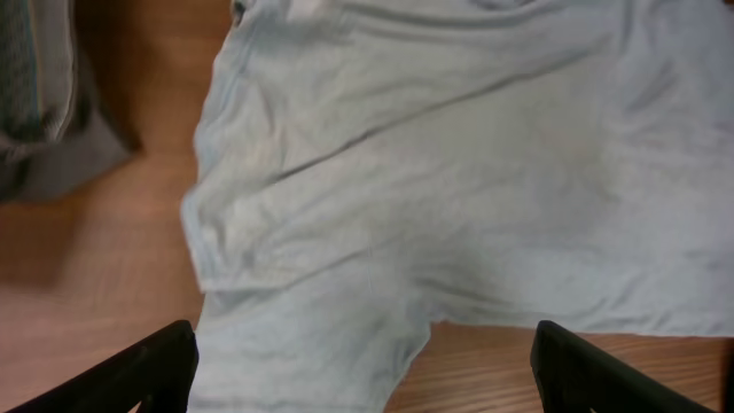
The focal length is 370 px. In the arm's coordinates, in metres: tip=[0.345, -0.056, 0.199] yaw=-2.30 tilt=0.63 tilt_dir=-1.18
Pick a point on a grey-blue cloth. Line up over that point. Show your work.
Grey-blue cloth: pixel (465, 153)
Spot straight below the gripper: (285, 273)
Offset right in the image ≈ 0.164 m
Offset up in the image ≈ 0.112 m
Image right, in the arm's axes = (cos(yaw), sin(yaw)) = (cos(-2.30), sin(-2.30)) = (-0.666, -0.746)
Image up, in the arm's axes = (-sin(yaw), cos(yaw)) = (0.746, -0.666)
Move = offset right × image right + offset up × image up = 0.164 × (-0.666, -0.746) + 0.112 × (0.746, -0.666) = (-0.026, -0.197) m
New position = tip + move = (0.345, -0.056) + (-0.026, -0.197) = (0.319, -0.253) m
Length of the move = √((-0.026)² + (-0.197)²) = 0.199 m
Already lined up (within 0.02 m)? 0.199 ≥ 0.02, so no
